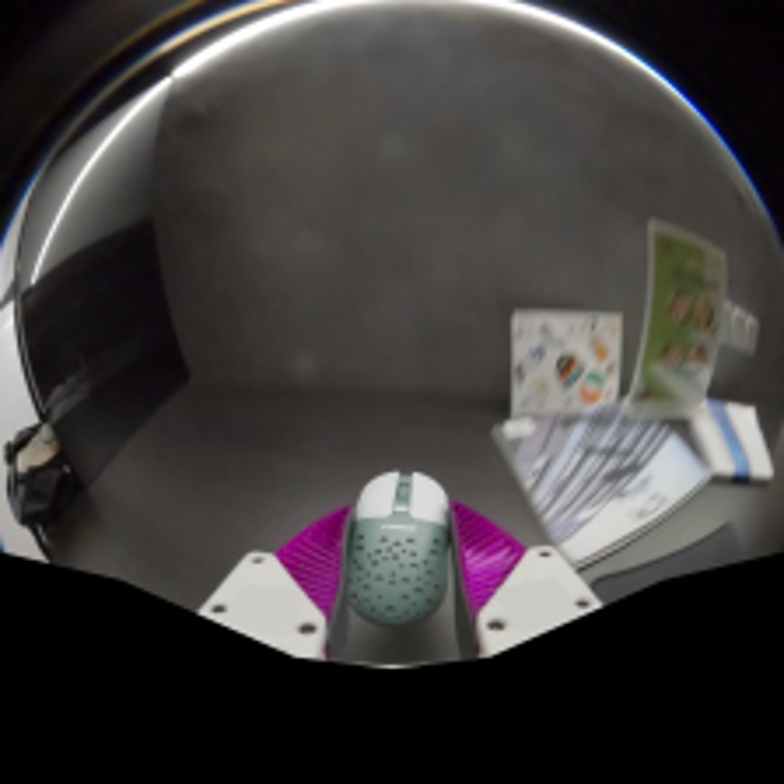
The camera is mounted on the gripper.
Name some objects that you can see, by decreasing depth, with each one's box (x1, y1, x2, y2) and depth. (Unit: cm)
white patterned card: [511, 312, 623, 416]; 40.8 cm
magazine: [494, 402, 710, 567]; 29.2 cm

